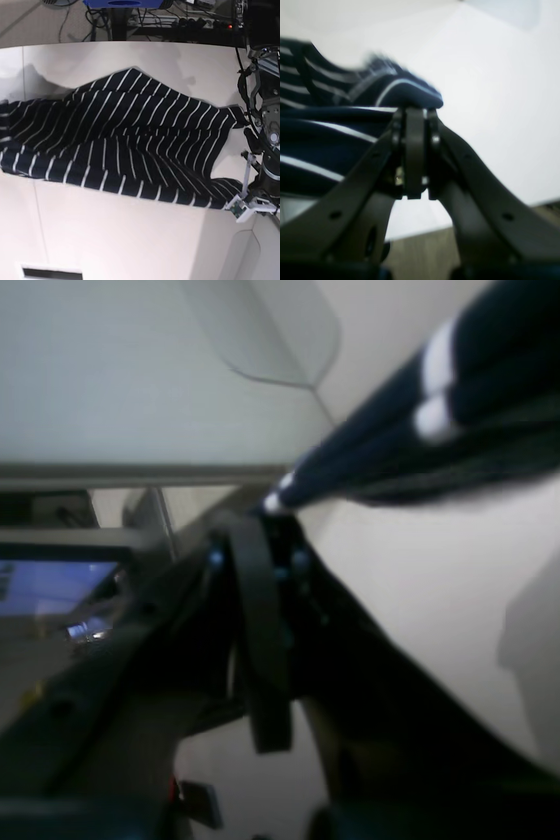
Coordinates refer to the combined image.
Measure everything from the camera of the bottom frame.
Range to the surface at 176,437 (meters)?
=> ~0.321 meters
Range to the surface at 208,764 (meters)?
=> ~0.762 meters
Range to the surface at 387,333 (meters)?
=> ~0.376 meters
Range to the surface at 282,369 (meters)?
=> ~0.423 meters
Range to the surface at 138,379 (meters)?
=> ~0.328 meters
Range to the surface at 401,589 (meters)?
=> ~0.398 meters
